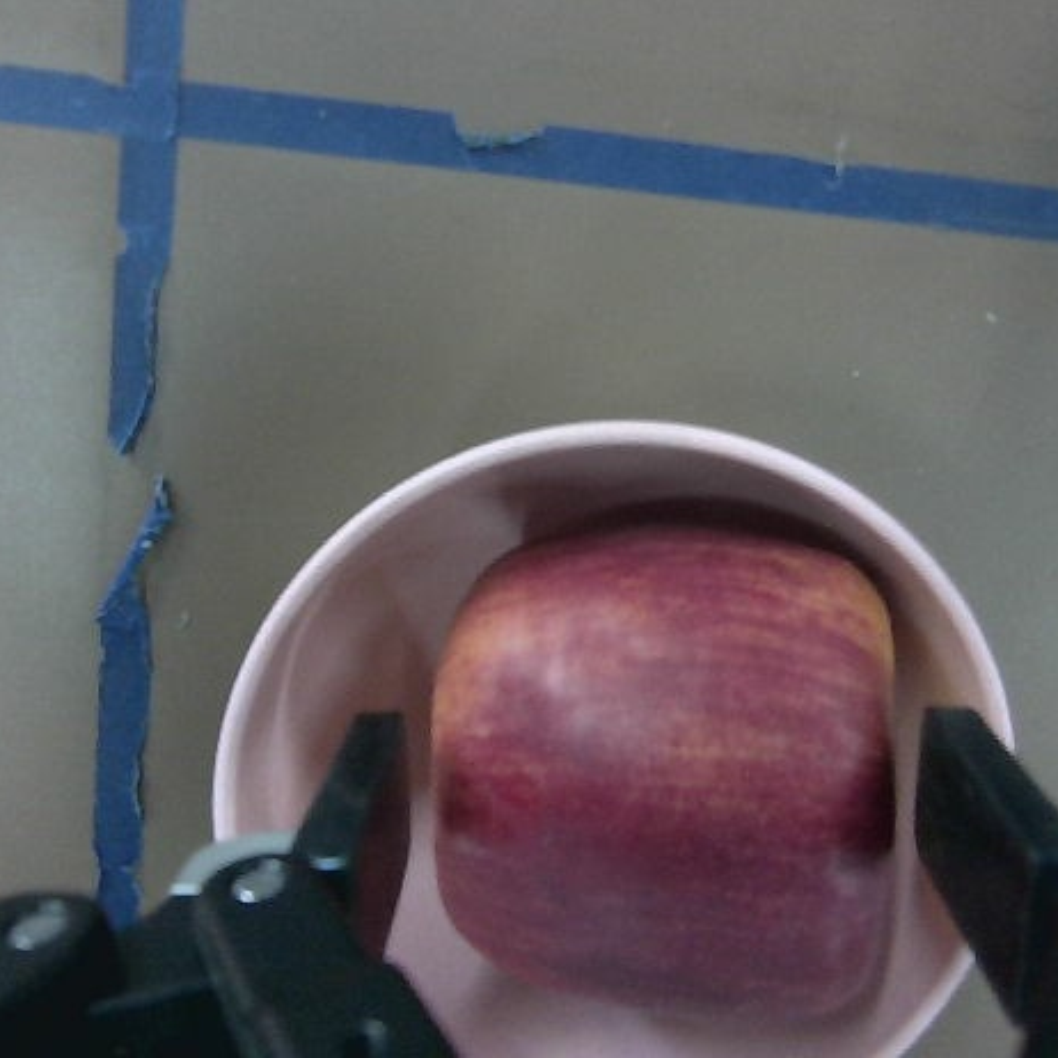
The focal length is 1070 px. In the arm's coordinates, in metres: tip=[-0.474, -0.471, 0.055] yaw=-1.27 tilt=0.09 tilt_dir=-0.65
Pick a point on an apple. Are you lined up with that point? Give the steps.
Apple: at (665, 804)
Going straight down, the gripper lands at: (661, 764)
Gap right in the picture ≈ -0.002 m
Gap up in the picture ≈ 0.003 m
Picture right, in the arm's axes = (cos(yaw), sin(yaw)) = (cos(-1.27), sin(-1.27)) = (0.296, -0.955)
Picture up, in the arm's axes = (-sin(yaw), cos(yaw)) = (0.955, 0.296)
Move = gap right × picture right + gap up × picture up = -0.002 × (0.296, -0.955) + 0.003 × (0.955, 0.296) = (0.002, 0.003) m
Target = tip + move = (-0.474, -0.471) + (0.002, 0.003) = (-0.472, -0.468) m
Length of the move = √(0.002² + 0.003²) = 0.004 m
Lined up (within 0.02 m)? 0.004 < 0.02, so yes
